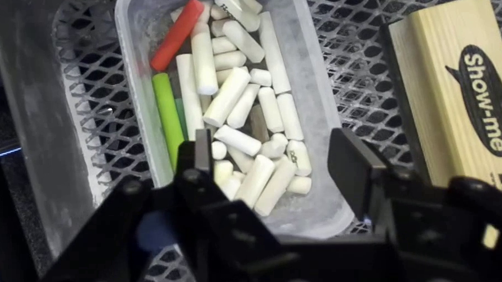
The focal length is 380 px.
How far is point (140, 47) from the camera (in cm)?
18.9
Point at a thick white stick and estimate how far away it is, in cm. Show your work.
Location: (268, 35)
Opposite edges: (261, 13), (283, 92)
Span in the image = sqrt((283 - 261)^2 + (92 - 13)^2) = 82 px
Physical span ≈ 4.7 cm
Depth = focal length * physical span / span in the image = 380 * 4.7 / 82 = 21.8 cm
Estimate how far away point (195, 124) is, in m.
0.20
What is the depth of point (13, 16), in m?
0.18
